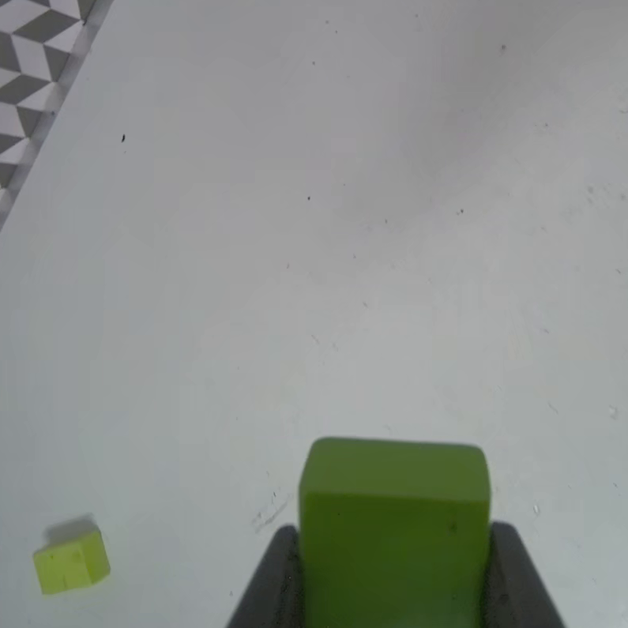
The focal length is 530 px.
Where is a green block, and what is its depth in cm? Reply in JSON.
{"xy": [391, 498], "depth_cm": 8.0}
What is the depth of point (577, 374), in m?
0.216
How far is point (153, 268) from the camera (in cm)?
32.5
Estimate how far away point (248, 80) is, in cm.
28.6
